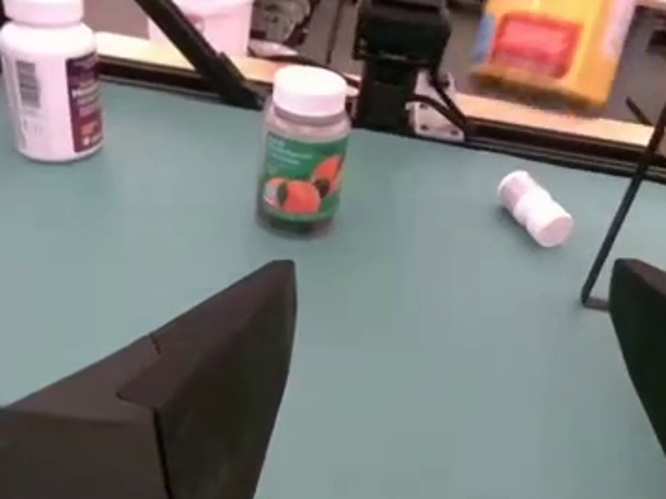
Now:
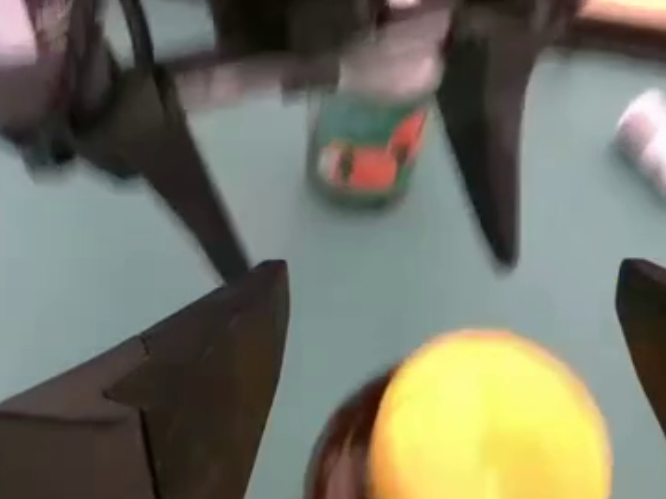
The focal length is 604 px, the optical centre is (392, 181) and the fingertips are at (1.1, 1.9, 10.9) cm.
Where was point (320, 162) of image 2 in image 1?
[264, 195]
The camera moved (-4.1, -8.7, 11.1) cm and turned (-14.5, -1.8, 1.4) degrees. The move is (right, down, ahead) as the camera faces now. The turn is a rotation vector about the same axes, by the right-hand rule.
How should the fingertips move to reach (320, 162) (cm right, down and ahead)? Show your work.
In image 1: (264, 195)
Lens distortion: small
Corrected for the turn = (264, 195) rotated by (14.5, 1.8, -1.4) degrees = (279, 43)
Parallax in y = 43 − 162 = -119 px
Pixels from centre = 43 − 181 = -138 px
Depth = (focal length × move down − pixels from centre × move ahead) / parallax = (604 × (-8.7) − (-138) × 11.1) / (-119) = (-5254.8 − (-1531.8)) / (-119) = -3723 / (-119) = 31.3 cm
Right of the camera = (x − centre x) × depth / focal length = (320 − 392) × 31.3 / 604 = -3.7 cm
Down from the camera = (y − centre y) × depth / focal length = (162 − 181) × 31.3 / 604 = -1.0 cm
Offset = (right, down, depth) − fingertips = (-3.7, -1.0, 31.3) − (1.1, 1.9, 10.9) = (-4.8, -2.9, 20.4) cm
Would closing now pinch that exact spot? no
